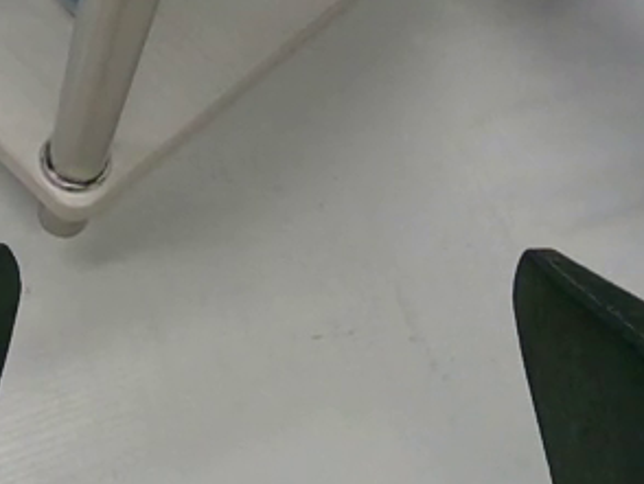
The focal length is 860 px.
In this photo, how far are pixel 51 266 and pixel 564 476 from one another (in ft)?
1.08

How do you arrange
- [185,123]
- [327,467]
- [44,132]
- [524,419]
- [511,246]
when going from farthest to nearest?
[511,246] → [524,419] → [327,467] → [185,123] → [44,132]

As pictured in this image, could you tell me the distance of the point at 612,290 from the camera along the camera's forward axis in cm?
12.1

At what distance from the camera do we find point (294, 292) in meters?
0.45

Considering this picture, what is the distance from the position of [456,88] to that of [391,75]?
4.6 cm

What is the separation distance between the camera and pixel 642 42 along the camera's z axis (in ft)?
2.04

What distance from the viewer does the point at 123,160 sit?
377 millimetres

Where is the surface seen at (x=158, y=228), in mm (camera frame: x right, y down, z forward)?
(-84, -7, 440)

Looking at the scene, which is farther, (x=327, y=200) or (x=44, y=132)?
(x=327, y=200)

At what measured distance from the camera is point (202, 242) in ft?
1.46

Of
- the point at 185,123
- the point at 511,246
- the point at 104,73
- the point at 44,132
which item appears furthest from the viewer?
the point at 511,246

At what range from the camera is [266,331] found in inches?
17.32

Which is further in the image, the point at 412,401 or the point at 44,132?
the point at 412,401

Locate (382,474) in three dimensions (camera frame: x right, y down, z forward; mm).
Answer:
(30, 114, 435)

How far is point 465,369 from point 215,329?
139 millimetres

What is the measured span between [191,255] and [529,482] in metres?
0.21

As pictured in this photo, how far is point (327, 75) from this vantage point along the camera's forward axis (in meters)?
0.51

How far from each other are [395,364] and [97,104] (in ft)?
0.75

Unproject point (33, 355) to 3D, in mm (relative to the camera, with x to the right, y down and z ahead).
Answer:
(-133, 52, 396)

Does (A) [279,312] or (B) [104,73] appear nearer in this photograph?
(B) [104,73]

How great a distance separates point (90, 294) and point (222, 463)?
0.333ft

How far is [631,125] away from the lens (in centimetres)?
58.4

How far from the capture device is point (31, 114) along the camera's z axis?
1.204 feet
